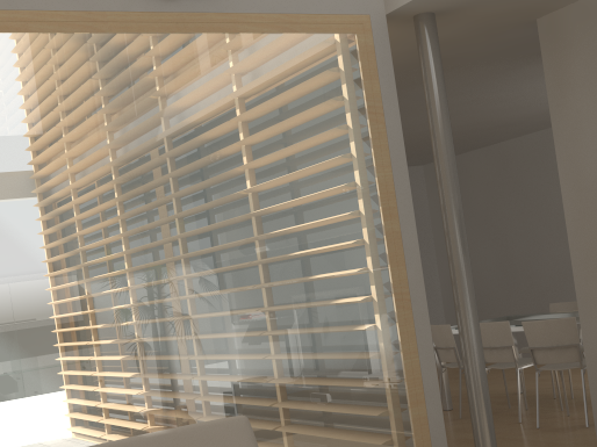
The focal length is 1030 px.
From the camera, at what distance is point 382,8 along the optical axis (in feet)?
18.3

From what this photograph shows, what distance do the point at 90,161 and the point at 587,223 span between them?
9.37 ft

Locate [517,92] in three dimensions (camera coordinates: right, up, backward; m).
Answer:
(1.89, 1.13, -8.80)

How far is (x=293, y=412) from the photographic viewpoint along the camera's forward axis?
5078 millimetres

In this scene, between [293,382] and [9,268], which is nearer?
[9,268]

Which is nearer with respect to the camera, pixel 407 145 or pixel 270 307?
pixel 270 307

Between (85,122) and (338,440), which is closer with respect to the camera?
(85,122)

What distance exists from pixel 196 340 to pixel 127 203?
714 millimetres

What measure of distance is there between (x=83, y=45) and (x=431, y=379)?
2.43 metres

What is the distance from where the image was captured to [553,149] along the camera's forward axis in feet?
38.3

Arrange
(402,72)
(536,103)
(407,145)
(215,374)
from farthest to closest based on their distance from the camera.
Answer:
(407,145), (536,103), (402,72), (215,374)

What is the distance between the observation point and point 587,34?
18.9ft

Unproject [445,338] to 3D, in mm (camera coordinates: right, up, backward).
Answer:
(1258, -986, -8730)

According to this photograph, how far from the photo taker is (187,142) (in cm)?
500

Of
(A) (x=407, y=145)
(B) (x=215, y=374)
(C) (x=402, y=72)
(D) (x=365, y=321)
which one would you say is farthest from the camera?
(A) (x=407, y=145)

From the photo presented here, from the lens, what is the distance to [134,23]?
195 inches

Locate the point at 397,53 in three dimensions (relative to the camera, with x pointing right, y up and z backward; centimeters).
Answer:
(64, 109, -662)

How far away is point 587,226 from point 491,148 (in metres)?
6.90

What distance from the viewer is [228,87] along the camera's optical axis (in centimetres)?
513

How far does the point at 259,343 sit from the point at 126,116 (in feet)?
4.07

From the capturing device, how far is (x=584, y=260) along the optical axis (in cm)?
594

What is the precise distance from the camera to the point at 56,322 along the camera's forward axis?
4631 mm

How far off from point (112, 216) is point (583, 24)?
2.86 m
